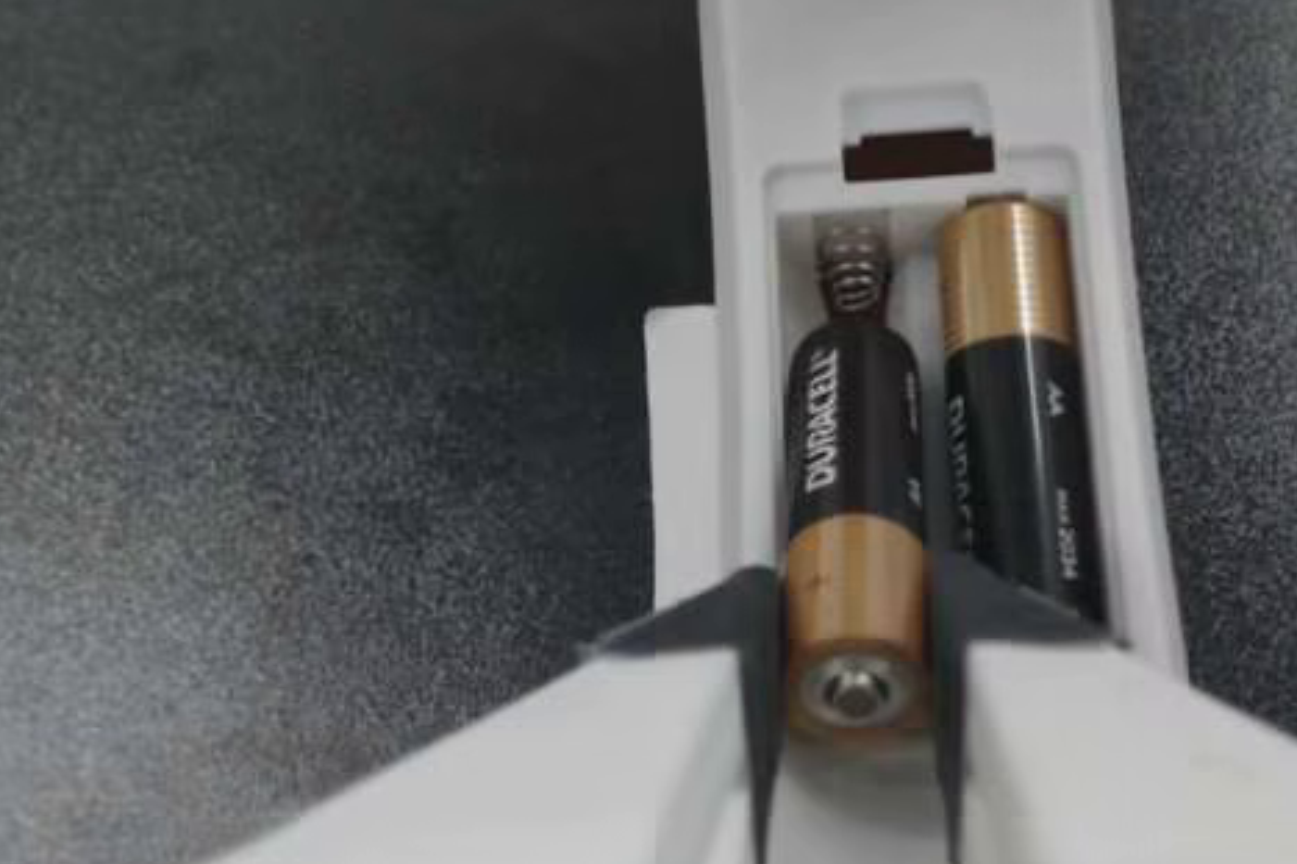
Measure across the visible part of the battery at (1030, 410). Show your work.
Physical size: about 1.4 cm
Edge pixels: (948, 419), (1084, 405)
Apparent size = sqrt((1084 - 948)^2 + (419 - 405)^2) = 137 px
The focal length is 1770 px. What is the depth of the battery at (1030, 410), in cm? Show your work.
Distance from the camera = focal length * physical size / apparent size = 1770 * 1.4 / 137 = 18.1 cm
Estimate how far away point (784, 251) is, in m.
0.184
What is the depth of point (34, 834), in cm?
18.9
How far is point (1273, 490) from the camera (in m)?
0.196
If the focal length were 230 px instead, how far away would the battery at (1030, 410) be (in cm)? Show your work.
Distance from the camera = focal length * physical size / apparent size = 230 * 1.4 / 137 = 2.4 cm
